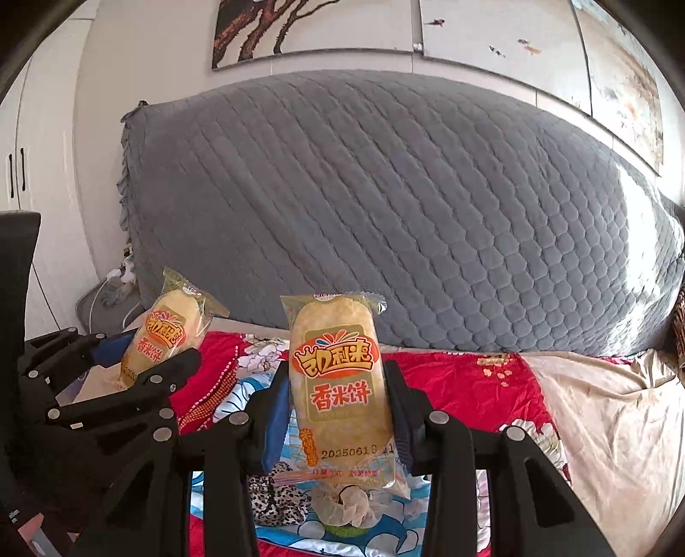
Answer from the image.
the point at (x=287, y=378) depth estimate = 4.0 in
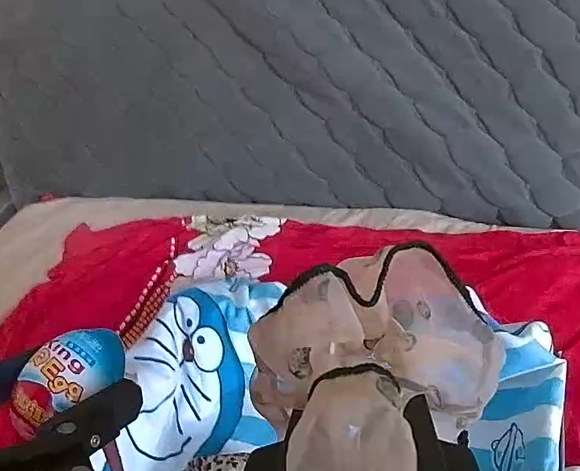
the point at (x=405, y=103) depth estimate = 18.0 in
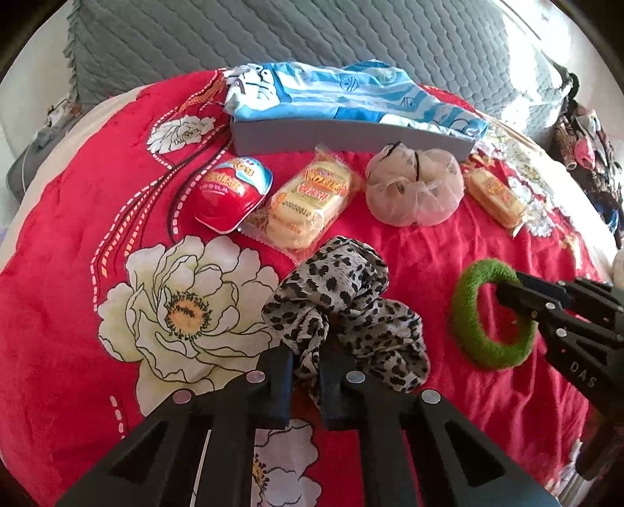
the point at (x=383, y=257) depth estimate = 6.4 in
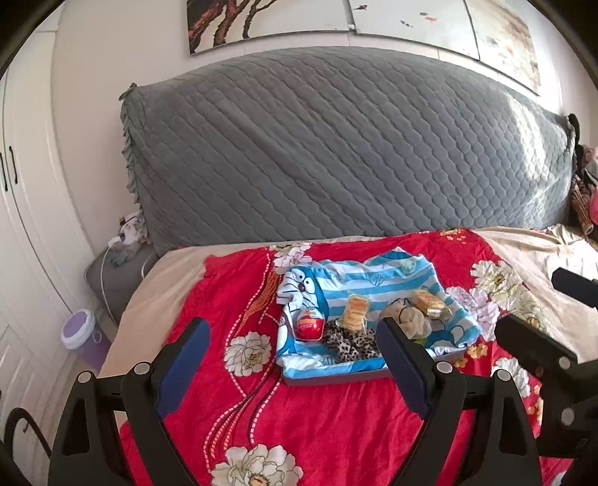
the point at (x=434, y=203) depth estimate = 24.3 in
